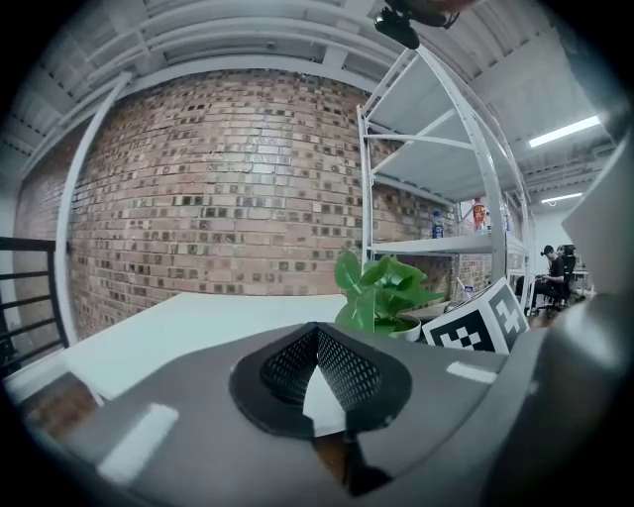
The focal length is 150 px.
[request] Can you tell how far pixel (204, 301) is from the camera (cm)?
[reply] Roughly 51.7 centimetres.
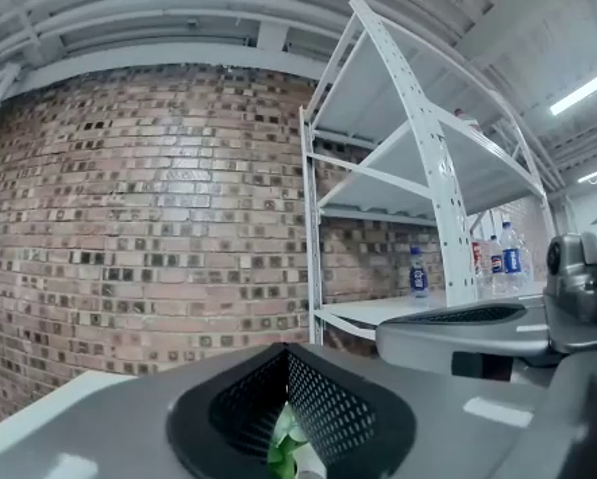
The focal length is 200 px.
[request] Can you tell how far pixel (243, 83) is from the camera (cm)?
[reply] Roughly 95.6 centimetres.
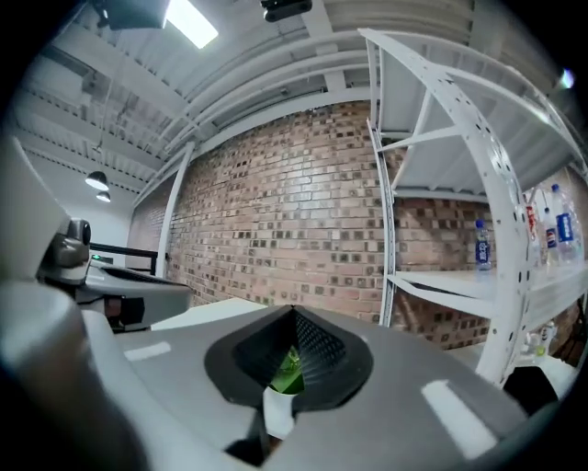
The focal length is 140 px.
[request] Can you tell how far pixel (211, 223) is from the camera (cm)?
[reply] Roughly 113.5 centimetres.
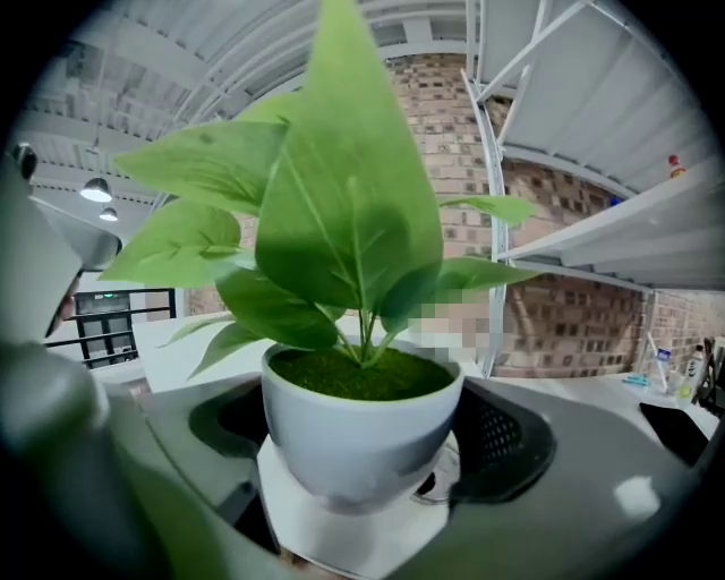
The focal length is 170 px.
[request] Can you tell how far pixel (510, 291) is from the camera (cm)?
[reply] Roughly 46.1 centimetres.
